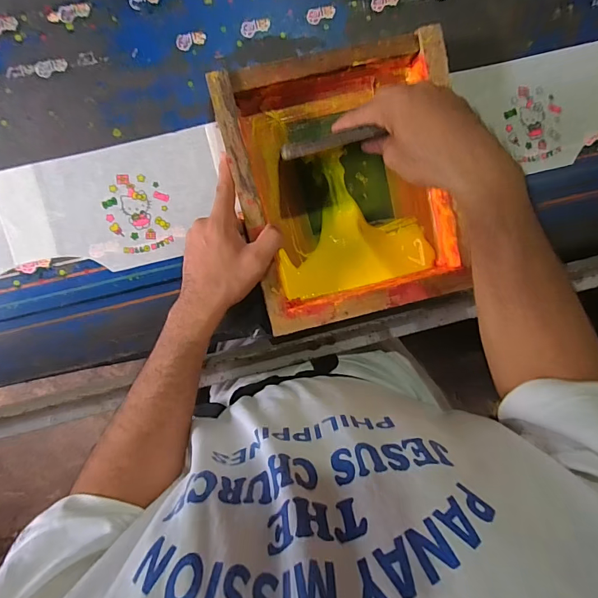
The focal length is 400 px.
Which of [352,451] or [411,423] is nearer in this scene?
[352,451]

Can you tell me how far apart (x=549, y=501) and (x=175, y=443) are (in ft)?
1.005

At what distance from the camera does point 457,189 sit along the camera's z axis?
305 mm

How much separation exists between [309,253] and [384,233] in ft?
0.311

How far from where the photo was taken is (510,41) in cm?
46.2

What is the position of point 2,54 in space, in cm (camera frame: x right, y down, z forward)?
(-32.3, -26.9, 41.6)

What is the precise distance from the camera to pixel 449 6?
1.461 feet

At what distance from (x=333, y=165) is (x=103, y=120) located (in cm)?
26.4

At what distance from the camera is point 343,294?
447mm

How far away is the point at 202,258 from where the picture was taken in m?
0.403

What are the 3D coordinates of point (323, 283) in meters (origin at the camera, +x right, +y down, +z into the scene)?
(0.030, -0.021, 0.479)

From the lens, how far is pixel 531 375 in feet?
1.123

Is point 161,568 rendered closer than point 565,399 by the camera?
Yes

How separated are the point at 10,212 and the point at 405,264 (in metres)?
0.455

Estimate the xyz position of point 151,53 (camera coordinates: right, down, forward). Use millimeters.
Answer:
(-165, -277, 427)

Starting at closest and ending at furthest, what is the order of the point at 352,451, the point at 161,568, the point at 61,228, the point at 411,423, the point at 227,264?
the point at 161,568 < the point at 352,451 < the point at 411,423 < the point at 227,264 < the point at 61,228

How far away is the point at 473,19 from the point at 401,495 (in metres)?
0.516

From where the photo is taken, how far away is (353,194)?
47.0cm

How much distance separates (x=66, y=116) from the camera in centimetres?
42.9

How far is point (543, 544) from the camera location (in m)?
0.222

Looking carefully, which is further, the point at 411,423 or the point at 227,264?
the point at 227,264

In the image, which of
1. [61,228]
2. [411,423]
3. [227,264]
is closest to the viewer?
[411,423]

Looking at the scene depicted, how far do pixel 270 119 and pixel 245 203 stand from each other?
0.115 meters
